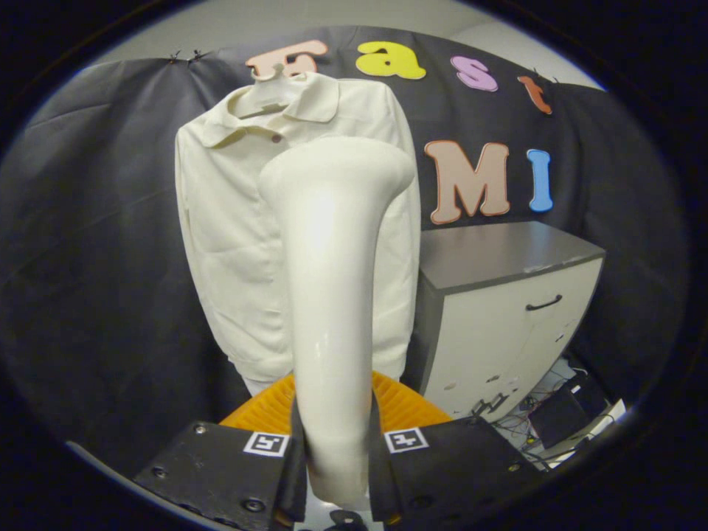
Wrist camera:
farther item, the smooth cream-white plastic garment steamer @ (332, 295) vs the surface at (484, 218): The surface at (484, 218).
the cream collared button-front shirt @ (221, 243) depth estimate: 34.7 cm.
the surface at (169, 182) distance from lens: 43.6 cm.
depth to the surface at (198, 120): 28.5 cm.
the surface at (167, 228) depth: 44.6 cm.
